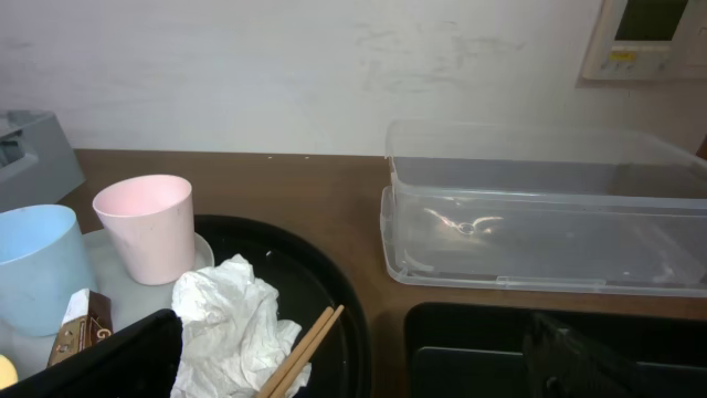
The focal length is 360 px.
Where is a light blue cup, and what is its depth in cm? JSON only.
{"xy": [45, 265], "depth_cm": 25.1}
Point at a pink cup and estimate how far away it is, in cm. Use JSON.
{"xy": [162, 227], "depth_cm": 29.7}
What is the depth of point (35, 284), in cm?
25.2
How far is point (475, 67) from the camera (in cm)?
55.2
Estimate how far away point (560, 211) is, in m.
0.30
